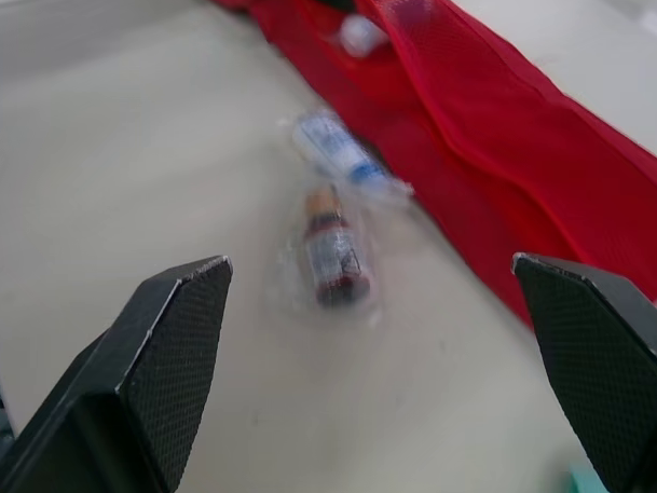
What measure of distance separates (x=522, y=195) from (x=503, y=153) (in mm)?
33

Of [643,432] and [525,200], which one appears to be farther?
[525,200]

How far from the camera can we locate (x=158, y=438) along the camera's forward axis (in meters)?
0.063

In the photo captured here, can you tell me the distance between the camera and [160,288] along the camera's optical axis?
7.4 centimetres

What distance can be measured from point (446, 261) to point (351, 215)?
5.9 cm

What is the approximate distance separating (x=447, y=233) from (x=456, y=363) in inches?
2.90

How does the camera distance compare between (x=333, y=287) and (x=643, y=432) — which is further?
(x=333, y=287)

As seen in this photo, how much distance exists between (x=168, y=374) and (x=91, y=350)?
0.039 feet

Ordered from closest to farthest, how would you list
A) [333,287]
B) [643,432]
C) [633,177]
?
[643,432], [333,287], [633,177]

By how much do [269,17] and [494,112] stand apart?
0.594 ft

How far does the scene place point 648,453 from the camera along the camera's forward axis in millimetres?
60

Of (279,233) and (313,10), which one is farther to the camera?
(313,10)

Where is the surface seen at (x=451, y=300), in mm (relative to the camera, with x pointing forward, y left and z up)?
(221, -65, -28)

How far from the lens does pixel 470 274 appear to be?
9.11 inches

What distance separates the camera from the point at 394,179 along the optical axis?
251mm

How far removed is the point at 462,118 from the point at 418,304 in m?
0.138

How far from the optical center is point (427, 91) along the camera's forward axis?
286 mm

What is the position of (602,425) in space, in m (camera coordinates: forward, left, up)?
(0.069, -0.046, -0.030)

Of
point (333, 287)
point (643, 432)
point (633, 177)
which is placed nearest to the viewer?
point (643, 432)

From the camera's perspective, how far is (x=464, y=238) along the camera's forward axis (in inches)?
9.32

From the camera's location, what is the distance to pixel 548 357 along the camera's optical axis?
0.286 feet

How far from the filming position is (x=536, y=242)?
0.776 ft

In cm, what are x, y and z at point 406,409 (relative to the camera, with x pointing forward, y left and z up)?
(18.9, -3.5, -7.3)
